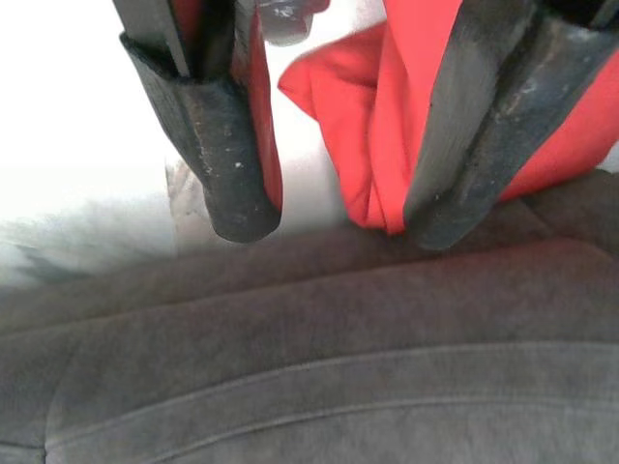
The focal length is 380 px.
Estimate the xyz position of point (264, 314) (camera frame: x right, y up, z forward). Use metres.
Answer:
(-0.046, -0.075, 0.363)

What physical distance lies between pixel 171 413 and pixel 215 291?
156 millimetres

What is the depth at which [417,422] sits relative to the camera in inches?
10.46

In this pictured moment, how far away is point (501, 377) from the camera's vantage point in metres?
0.267

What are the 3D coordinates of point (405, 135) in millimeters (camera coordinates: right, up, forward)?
(89, 96, 364)

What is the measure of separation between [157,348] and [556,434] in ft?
1.070

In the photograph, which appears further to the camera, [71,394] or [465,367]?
[71,394]

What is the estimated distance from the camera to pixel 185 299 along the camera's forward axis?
1.436 ft

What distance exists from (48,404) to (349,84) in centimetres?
43.7

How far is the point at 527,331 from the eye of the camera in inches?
11.15

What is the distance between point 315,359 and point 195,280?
0.761 ft

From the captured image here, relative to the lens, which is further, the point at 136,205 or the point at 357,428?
the point at 136,205

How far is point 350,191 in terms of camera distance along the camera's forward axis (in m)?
0.469

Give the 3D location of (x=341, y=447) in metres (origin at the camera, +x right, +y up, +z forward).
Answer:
(0.021, -0.150, 0.269)

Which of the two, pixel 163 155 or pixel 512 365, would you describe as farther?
pixel 163 155

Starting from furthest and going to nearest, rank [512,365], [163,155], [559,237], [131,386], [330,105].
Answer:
1. [163,155]
2. [330,105]
3. [559,237]
4. [131,386]
5. [512,365]

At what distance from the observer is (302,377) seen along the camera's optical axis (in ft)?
0.983

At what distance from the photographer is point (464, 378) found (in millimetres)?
272

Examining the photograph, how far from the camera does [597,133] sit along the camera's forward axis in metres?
0.422

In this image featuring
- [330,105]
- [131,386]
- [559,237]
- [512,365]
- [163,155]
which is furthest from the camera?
[163,155]

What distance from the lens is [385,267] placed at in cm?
39.6

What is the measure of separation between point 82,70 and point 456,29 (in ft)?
1.889

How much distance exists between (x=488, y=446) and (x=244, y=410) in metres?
0.177
